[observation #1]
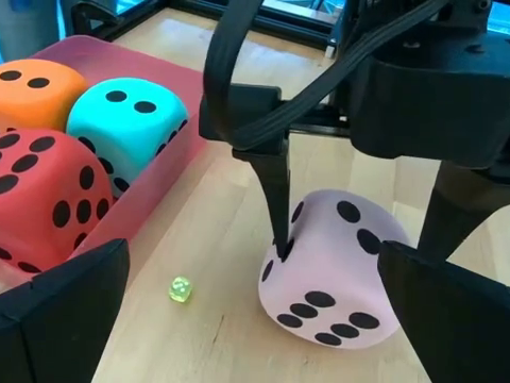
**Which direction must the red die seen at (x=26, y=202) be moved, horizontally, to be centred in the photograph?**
Right

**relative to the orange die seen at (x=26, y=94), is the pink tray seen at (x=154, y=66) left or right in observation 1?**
Right

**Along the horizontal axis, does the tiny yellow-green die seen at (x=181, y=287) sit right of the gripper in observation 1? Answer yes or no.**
No

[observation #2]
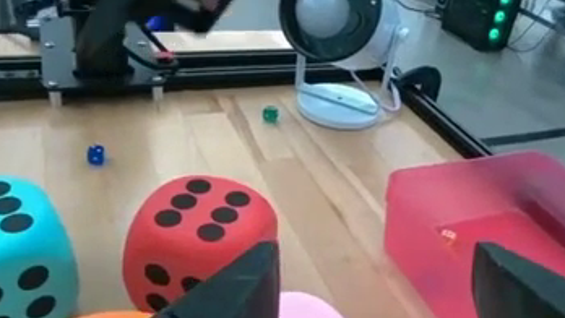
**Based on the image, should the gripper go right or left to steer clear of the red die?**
Right

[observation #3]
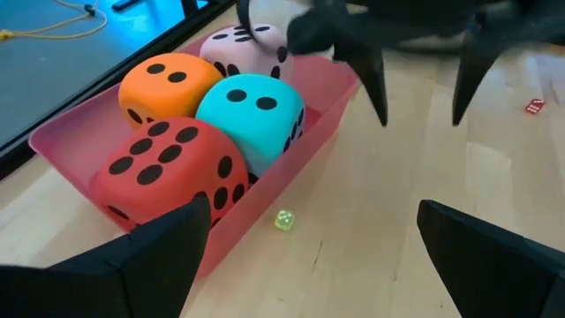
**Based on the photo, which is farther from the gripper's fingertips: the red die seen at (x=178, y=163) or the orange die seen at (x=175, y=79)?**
The orange die

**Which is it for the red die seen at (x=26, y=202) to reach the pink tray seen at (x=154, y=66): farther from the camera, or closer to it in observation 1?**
Farther

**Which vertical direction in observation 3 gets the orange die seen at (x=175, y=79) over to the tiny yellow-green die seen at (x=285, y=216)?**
Down

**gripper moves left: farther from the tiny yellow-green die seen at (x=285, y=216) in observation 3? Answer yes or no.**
No

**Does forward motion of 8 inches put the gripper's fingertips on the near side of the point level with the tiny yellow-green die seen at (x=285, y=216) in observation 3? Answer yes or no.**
No

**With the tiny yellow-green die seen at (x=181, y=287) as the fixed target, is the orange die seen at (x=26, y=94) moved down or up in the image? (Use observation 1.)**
Down

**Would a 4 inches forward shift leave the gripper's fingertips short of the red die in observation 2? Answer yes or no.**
Yes

